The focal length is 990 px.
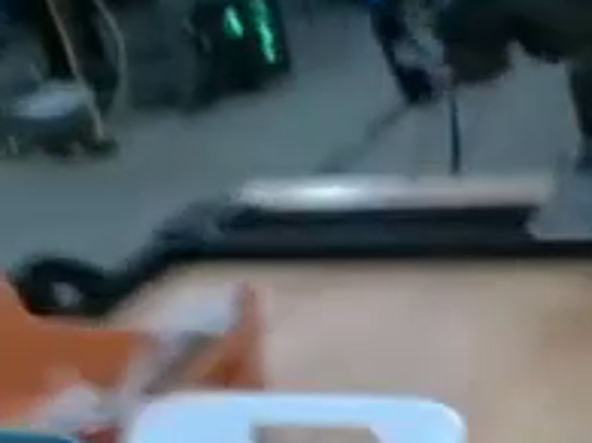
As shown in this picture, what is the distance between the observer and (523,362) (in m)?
0.542

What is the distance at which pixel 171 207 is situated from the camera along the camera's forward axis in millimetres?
3607

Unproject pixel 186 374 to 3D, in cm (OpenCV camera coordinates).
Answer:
(-4.5, 6.7, 44.4)

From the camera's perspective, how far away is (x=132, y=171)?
13.384ft

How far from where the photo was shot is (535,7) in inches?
17.25

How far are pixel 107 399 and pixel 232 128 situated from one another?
12.715 ft

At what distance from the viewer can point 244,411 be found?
0.405 metres

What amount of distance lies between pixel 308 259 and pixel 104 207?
3.079 metres

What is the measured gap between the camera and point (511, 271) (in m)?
0.660

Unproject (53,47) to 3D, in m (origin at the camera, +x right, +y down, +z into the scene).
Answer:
(-1.034, -0.765, 4.818)

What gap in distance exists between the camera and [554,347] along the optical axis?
21.66 inches

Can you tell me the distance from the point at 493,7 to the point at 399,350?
0.727ft

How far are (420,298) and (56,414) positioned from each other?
235 millimetres

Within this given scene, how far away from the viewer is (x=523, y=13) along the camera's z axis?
1.493 ft

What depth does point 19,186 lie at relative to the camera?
417.8 centimetres

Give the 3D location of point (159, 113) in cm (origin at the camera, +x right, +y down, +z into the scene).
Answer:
(-58.9, -48.6, 484.1)

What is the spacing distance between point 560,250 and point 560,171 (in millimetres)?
113
